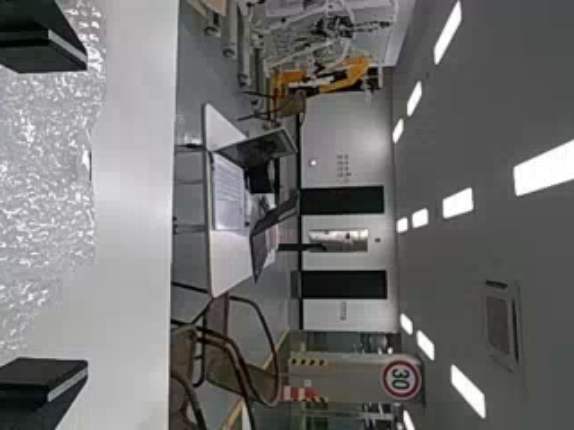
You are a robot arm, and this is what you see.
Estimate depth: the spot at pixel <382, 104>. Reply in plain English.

I'd say 7.45 m.

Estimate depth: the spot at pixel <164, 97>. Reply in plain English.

I'd say 0.62 m.

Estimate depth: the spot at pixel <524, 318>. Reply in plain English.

I'd say 3.30 m.

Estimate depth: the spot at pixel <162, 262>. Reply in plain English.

I'd say 0.59 m.

